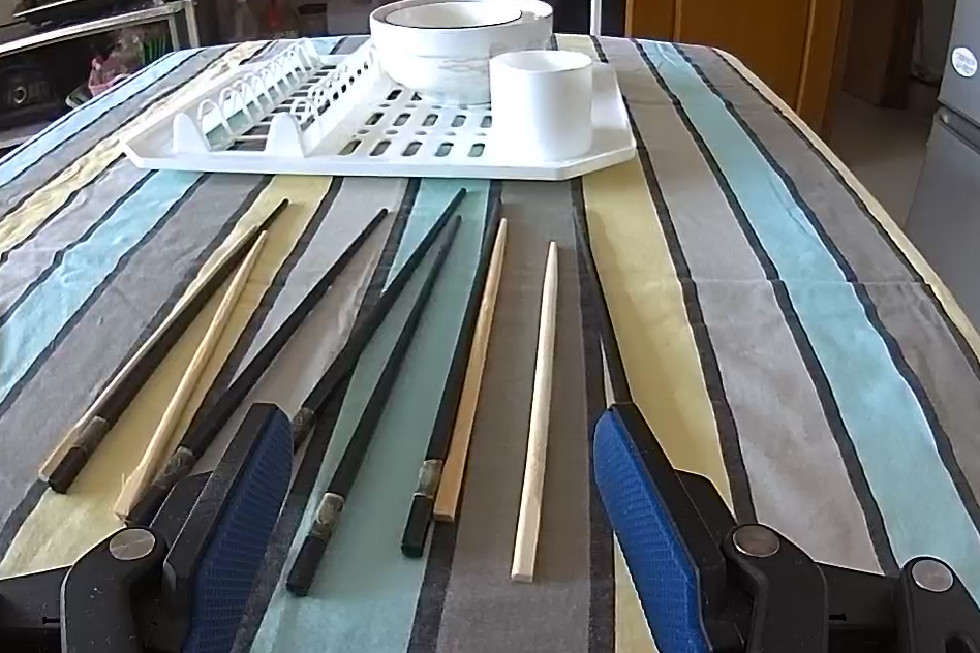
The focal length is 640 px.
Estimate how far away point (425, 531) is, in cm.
19.2
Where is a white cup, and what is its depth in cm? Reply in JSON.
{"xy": [539, 88], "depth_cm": 38.1}
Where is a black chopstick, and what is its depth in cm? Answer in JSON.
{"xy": [309, 555], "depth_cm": 18.1}
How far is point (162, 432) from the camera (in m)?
0.23
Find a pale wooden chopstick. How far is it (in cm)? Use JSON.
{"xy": [527, 531], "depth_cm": 19.0}
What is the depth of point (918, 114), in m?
2.68
